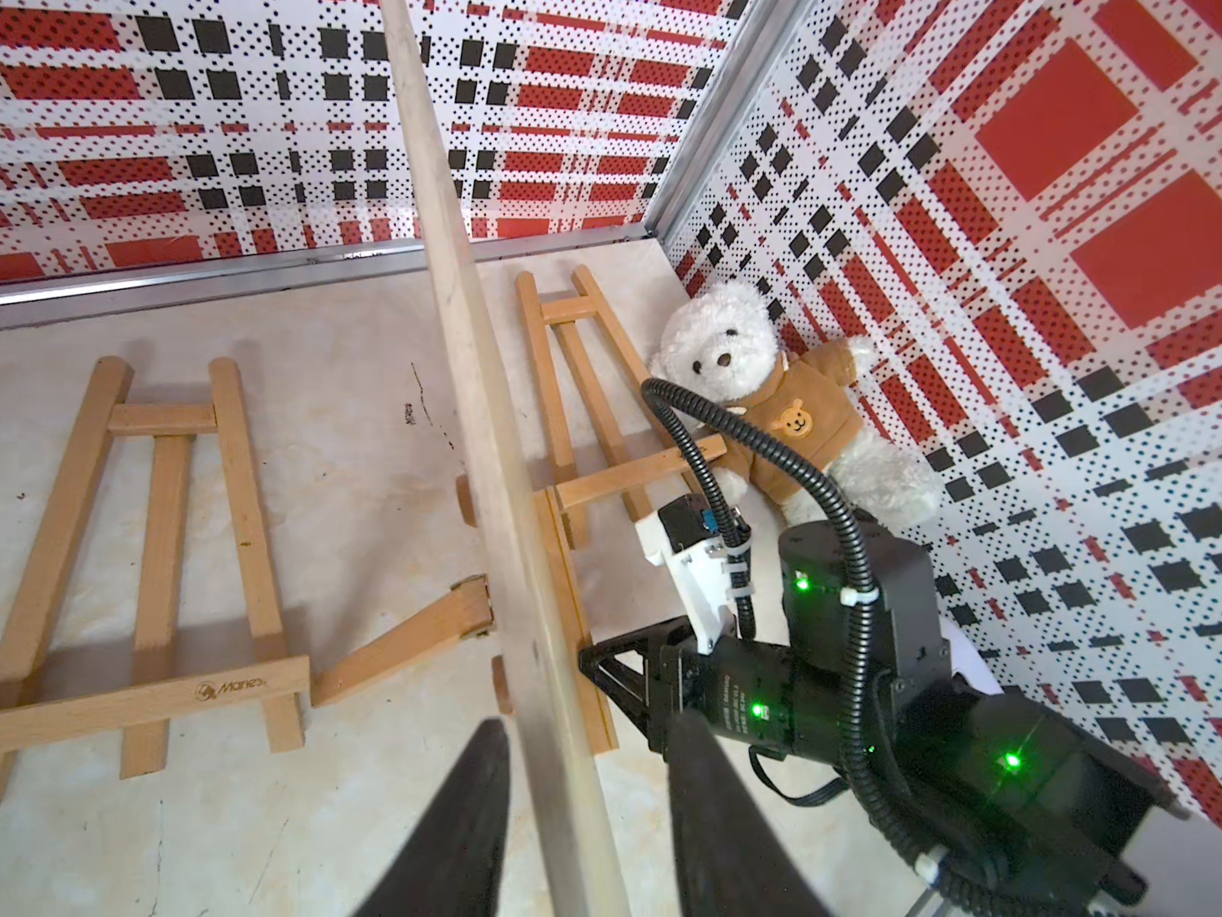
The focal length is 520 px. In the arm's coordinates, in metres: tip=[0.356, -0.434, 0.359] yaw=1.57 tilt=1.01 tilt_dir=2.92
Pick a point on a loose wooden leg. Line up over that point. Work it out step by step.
Loose wooden leg: at (401, 643)
Spot straight below the gripper: (435, 754)
Gap right in the image ≈ -0.035 m
Gap up in the image ≈ 0.060 m
Image right, in the arm's axes = (cos(yaw), sin(yaw)) = (cos(1.57), sin(1.57)) = (0.001, 1.000)
Image up, in the arm's axes = (-sin(yaw), cos(yaw)) = (-1.000, 0.001)
Move = gap right · image right + gap up · image up = -0.035 · (0.001, 1.000) + 0.060 · (-1.000, 0.001) = (-0.060, -0.035) m
Goal = tip + move = (0.356, -0.434) + (-0.060, -0.035) = (0.296, -0.469) m
Distance to move = √((-0.060)² + (-0.035)²) = 0.069 m
Lined up to begin with (within 0.02 m)? 0.069 ≥ 0.02, so no
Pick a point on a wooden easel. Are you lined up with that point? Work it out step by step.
Wooden easel: at (548, 380)
Spot straight below the gripper: (435, 754)
Gap right in the image ≈ 0.065 m
Gap up in the image ≈ 0.302 m
Image right, in the arm's axes = (cos(yaw), sin(yaw)) = (cos(1.57), sin(1.57)) = (0.001, 1.000)
Image up, in the arm's axes = (-sin(yaw), cos(yaw)) = (-1.000, 0.001)
Move = gap right · image right + gap up · image up = 0.065 · (0.001, 1.000) + 0.302 · (-1.000, 0.001) = (-0.302, 0.065) m
Goal = tip + move = (0.356, -0.434) + (-0.302, 0.065) = (0.054, -0.369) m
Distance to move = √((-0.302)² + 0.065²) = 0.309 m
Lined up (within 0.02 m)? 0.309 ≥ 0.02, so no
